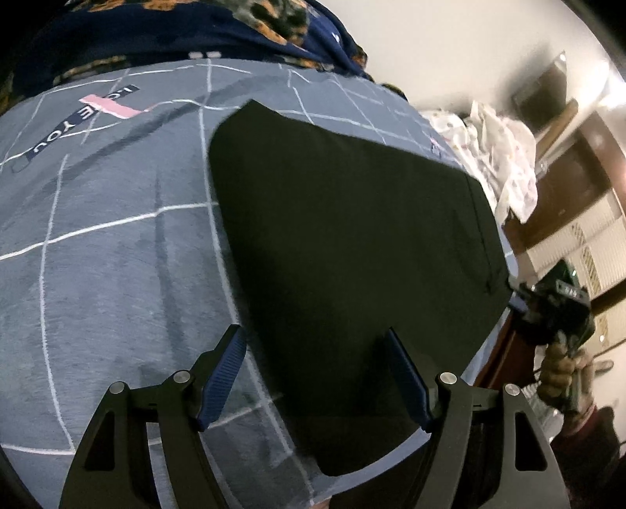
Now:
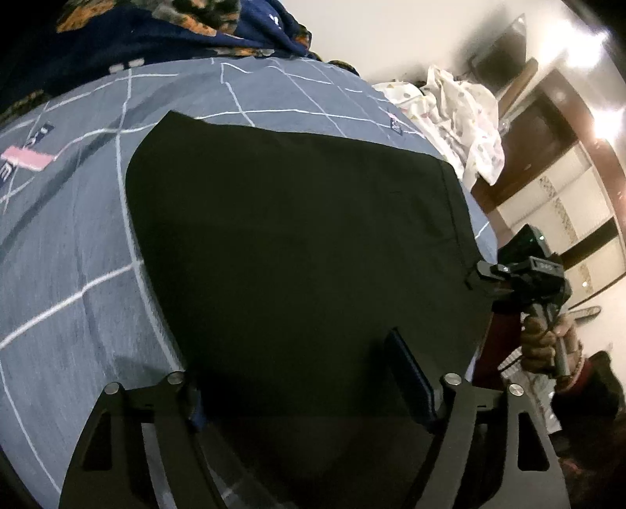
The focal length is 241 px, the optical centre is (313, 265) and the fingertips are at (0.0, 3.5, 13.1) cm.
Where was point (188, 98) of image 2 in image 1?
[261, 93]
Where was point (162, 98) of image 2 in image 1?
[240, 88]
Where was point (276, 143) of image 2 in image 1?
[332, 142]
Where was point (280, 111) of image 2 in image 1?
[337, 119]
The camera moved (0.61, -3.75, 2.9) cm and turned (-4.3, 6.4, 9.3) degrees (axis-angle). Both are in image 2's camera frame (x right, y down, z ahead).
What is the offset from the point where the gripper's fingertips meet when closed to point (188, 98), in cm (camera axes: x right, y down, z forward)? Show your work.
Same point in image 1: (261, 93)
Lens distortion: too large to triangulate
Depth ≈ 17.0 cm
Right of the camera ≈ -12.2 cm
Down from the camera ≈ -16.4 cm
From the fingertips = (right, down, depth) - fingertips = (-12.2, -16.4, 17.0) - (0.0, 3.5, 13.1) = (-12.2, -19.9, 3.9) cm
Between the fingers? no
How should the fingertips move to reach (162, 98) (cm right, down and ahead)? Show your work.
Same point in image 1: (240, 88)
Lens distortion: too large to triangulate
Depth ≈ 15.4 cm
Right of the camera ≈ -14.5 cm
Down from the camera ≈ -16.0 cm
From the fingertips = (right, down, depth) - fingertips = (-14.5, -16.0, 15.4) - (0.0, 3.5, 13.1) = (-14.5, -19.5, 2.3) cm
Between the fingers? no
